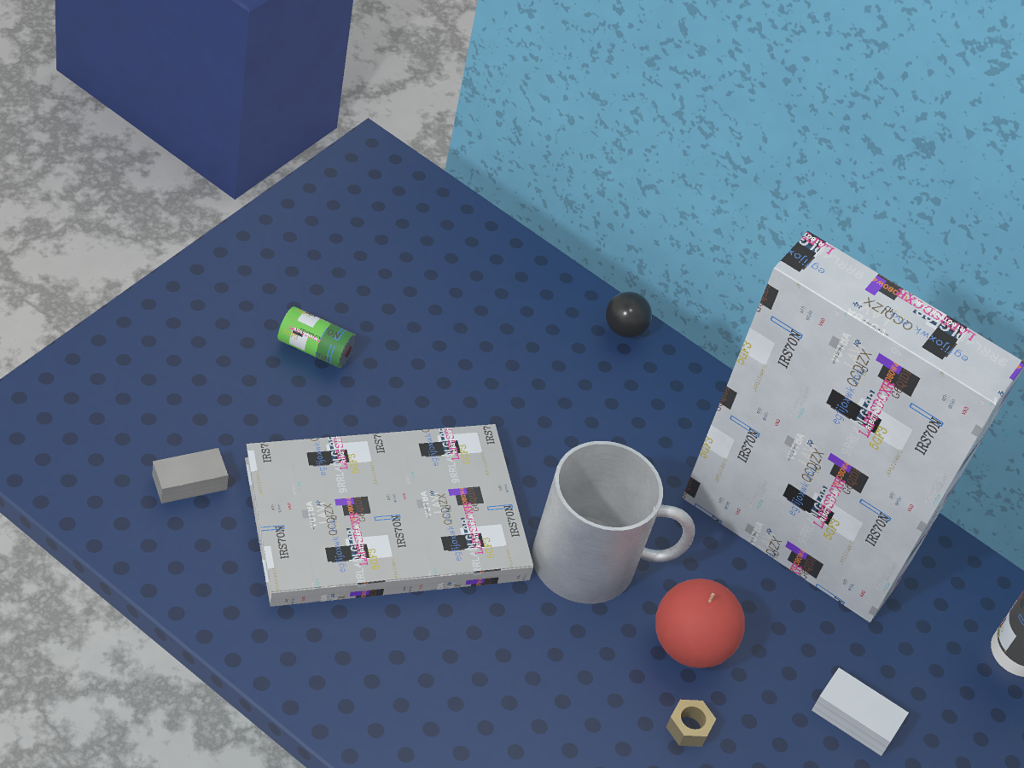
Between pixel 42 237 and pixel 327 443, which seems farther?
pixel 42 237

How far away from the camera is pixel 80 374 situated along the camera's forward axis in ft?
5.43

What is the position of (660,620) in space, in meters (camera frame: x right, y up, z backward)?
(0.120, -0.190, -1.545)

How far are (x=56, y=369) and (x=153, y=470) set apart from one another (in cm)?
14.1

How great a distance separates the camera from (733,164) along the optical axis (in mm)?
1888

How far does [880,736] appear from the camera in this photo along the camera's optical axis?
1.53 meters

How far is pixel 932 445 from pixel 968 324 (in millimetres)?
384

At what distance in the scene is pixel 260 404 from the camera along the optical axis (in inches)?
65.62

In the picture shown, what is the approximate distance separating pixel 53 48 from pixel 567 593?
78.38 inches

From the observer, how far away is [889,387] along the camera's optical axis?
4.761 feet

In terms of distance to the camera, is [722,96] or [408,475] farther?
[722,96]

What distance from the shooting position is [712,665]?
1545mm

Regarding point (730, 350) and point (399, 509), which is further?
point (730, 350)

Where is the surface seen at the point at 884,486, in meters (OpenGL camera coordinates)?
(0.294, -0.081, -1.518)

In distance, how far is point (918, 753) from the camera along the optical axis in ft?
5.10

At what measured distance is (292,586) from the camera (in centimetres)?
153.2

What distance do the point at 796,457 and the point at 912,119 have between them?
36.0 cm

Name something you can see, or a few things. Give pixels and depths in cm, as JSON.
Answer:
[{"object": "box", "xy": [846, 424], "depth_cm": 150.2}, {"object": "nut", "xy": [694, 712], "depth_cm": 153.4}]
